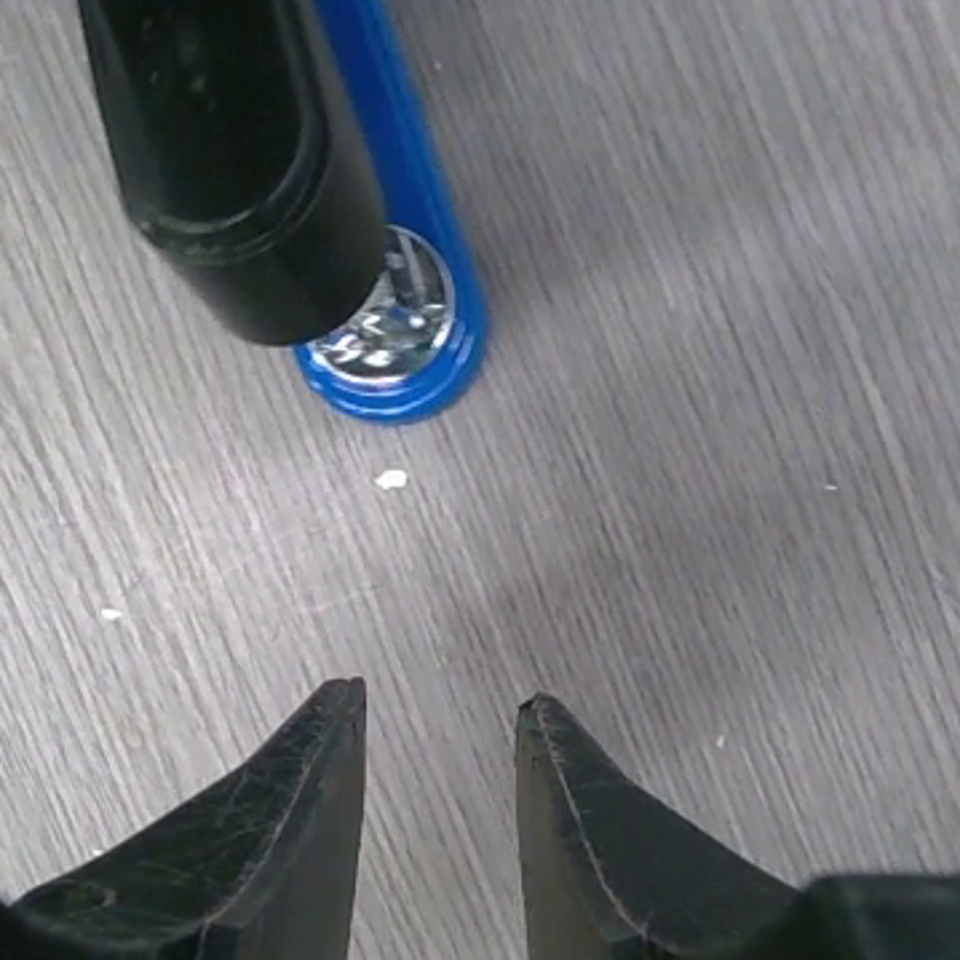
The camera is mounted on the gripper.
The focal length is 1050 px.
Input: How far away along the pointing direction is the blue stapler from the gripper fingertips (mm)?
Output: 30 mm
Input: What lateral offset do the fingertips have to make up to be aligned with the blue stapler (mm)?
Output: left 18 mm
